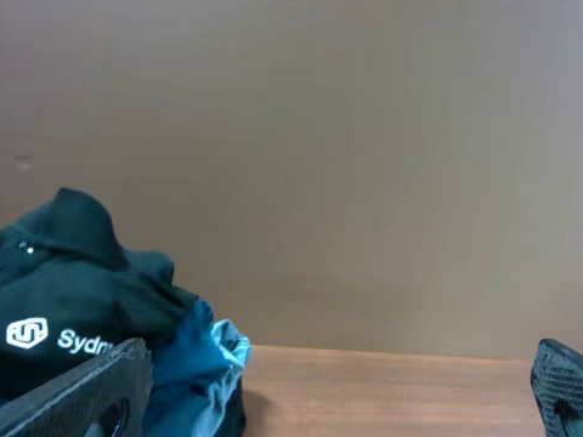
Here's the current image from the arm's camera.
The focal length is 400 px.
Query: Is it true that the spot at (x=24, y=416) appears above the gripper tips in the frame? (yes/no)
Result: No.
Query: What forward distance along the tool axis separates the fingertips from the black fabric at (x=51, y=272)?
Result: Around 19.1 cm to go.
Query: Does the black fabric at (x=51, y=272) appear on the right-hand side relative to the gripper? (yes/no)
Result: No.
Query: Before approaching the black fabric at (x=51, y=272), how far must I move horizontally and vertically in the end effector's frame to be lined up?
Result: Go 23.6 cm to the left and 10.4 cm down.
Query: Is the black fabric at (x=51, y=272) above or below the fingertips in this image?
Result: In the image, the black fabric at (x=51, y=272) is above the fingertips.
